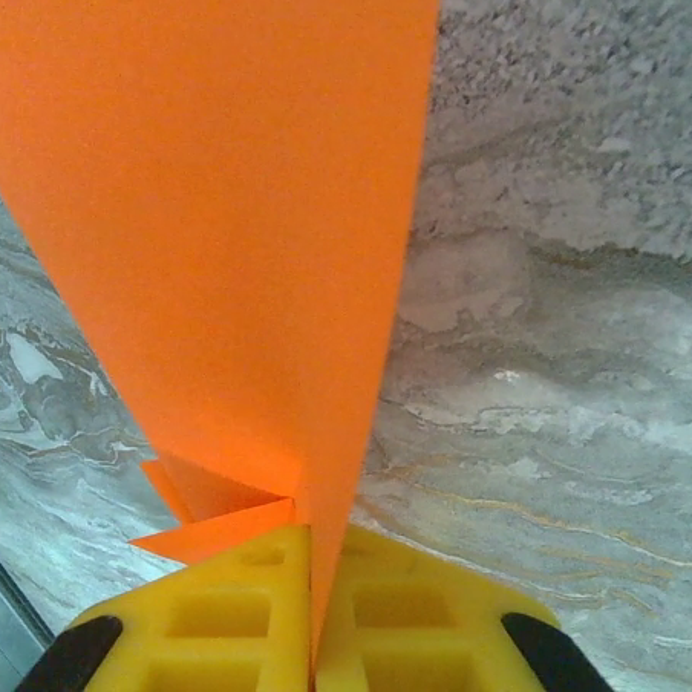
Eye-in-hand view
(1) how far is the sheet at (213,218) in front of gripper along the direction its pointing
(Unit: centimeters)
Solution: Approximately 3.3 centimeters
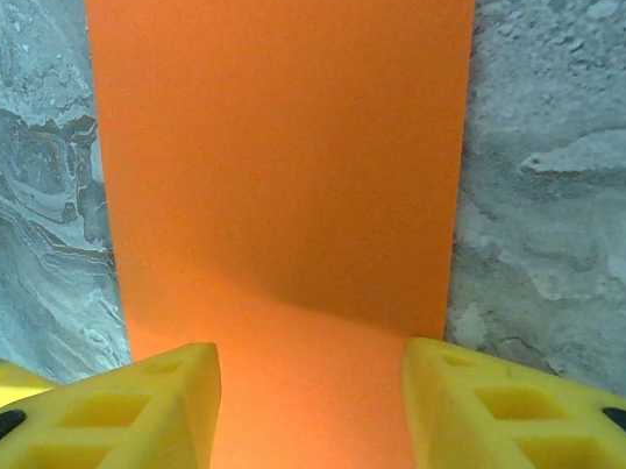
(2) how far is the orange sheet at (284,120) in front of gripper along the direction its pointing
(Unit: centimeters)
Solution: Approximately 2.2 centimeters
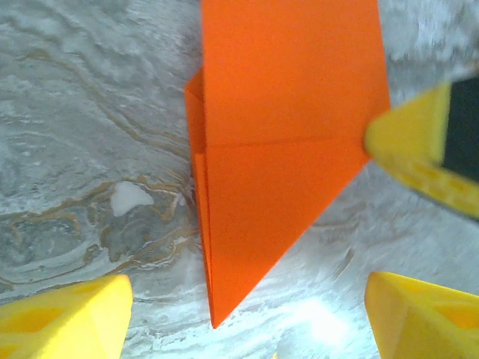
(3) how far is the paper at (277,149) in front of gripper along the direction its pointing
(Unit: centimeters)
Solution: Approximately 7.2 centimeters
